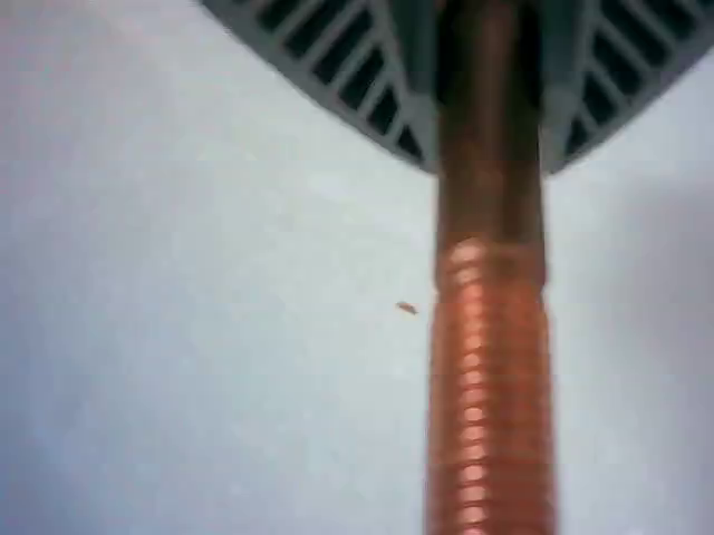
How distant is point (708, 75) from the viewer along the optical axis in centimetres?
14.3

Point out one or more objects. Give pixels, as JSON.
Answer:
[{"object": "copper bolt", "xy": [491, 369]}]

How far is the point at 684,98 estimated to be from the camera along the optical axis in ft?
0.479
